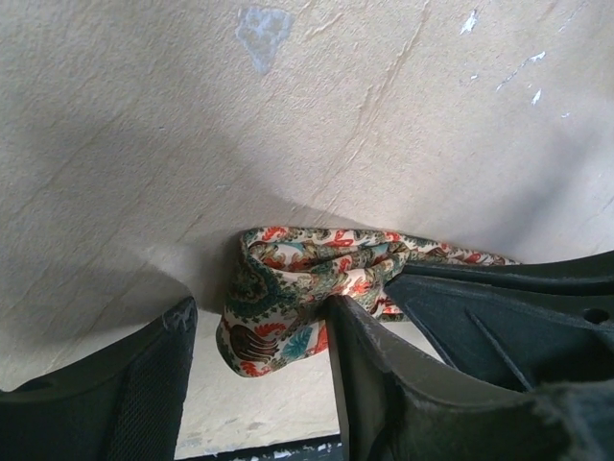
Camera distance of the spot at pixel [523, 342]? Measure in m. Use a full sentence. The range from the camera to the spot at pixel [523, 342] is 0.180 m.
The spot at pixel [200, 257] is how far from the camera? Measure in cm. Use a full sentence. The spot at pixel [200, 257] has a depth from the camera of 14.0 cm.
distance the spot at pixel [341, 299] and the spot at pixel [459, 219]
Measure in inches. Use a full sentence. A string stretched from the spot at pixel [341, 299] to the spot at pixel [459, 219] would measure 4.1 in.
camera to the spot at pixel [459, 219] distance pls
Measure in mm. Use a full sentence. The depth of the spot at pixel [459, 219] is 220 mm.
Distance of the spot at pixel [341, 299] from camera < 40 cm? yes
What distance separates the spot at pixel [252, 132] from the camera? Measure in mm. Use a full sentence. In this image, the depth of the spot at pixel [252, 132] is roughly 127 mm.
